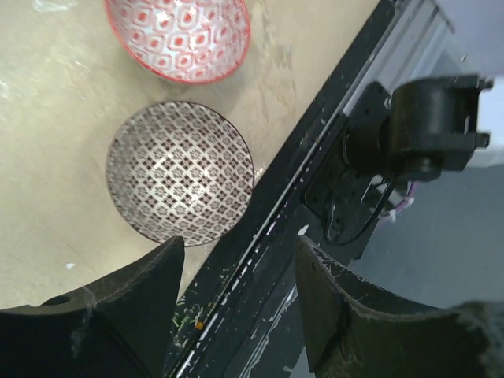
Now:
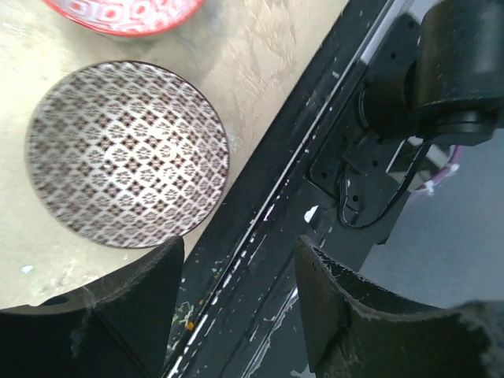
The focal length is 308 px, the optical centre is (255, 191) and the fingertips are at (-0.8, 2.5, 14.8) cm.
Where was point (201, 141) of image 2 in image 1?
[228, 166]
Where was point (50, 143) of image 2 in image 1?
[119, 159]
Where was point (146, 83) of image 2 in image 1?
[193, 119]
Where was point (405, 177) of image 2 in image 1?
[378, 204]
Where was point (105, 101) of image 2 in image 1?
[157, 129]
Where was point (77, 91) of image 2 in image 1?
[144, 121]
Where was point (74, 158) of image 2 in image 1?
[127, 172]
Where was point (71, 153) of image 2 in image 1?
[126, 168]
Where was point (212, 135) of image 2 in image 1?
[240, 162]
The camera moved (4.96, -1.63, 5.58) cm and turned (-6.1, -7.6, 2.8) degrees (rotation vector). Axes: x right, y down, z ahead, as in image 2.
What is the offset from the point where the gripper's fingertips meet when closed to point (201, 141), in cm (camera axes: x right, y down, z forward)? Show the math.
Same point in image 1: (228, 166)
Lens distortion: small
Without the rotation = (228, 166) rotated by (6.1, 7.6, -2.8) degrees = (267, 133)
Parallax in x = 267 - 201 = 66 px
Pixels from centre = 267 - 255 = 12 px
Depth = (focal length · move right - pixels from centre · move ahead) / parallax = (308 · 4.96 - 12 · 5.58) / 66 = (1527.68 - 66.96) / 66 = 1460.72 / 66 = 22.1 cm
Right of the camera = (x - centre x) · depth / focal length = (201 - 255) · 22.1 / 308 = -3.9 cm
Down from the camera = (y - centre y) · depth / focal length = (141 - 191) · 22.1 / 308 = -3.6 cm
From the fingertips = (right, down, depth) - fingertips = (-3.9, -3.6, 22.1) - (-0.8, 2.5, 14.8) = (-3.1, -6.1, 7.3) cm
Between the fingers? no
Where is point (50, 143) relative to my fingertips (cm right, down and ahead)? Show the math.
Same point in image 1: (119, 159)
Lens distortion: small
Without the rotation = (119, 159) rotated by (6.1, 7.6, -2.8) degrees = (162, 133)
Parallax in x = 162 - 50 = 112 px
Pixels from centre = 162 - 255 = -93 px
Depth = (focal length · move right - pixels from centre · move ahead) / parallax = (308 · 4.96 - (-93) · 5.58) / 112 = (1527.68 - (-518.94)) / 112 = 2046.62 / 112 = 18.3 cm
Right of the camera ≈ -12.4 cm
Down from the camera ≈ -2.9 cm
From the fingertips = (right, down, depth) - fingertips = (-12.4, -2.9, 18.3) - (-0.8, 2.5, 14.8) = (-11.6, -5.4, 3.5) cm
Between the fingers? no
